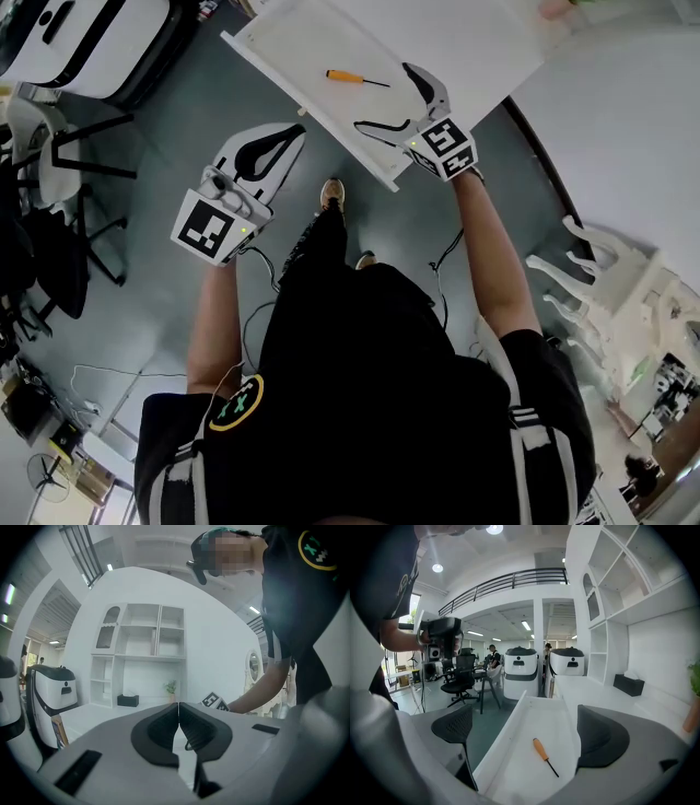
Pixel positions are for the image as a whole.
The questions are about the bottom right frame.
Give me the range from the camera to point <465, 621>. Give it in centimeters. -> Point <465, 621> has a depth from the camera of 286.5 cm.
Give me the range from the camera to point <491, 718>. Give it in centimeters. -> Point <491, 718> has a depth from the camera of 109.0 cm.
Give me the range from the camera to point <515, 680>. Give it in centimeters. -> Point <515, 680> has a depth from the camera of 126.7 cm.
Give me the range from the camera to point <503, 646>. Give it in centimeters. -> Point <503, 646> has a depth from the camera of 469.8 cm.
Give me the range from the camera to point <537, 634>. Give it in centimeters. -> Point <537, 634> has a depth from the camera of 183.9 cm.
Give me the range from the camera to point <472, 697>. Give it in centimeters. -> Point <472, 697> has a depth from the camera of 150.3 cm.
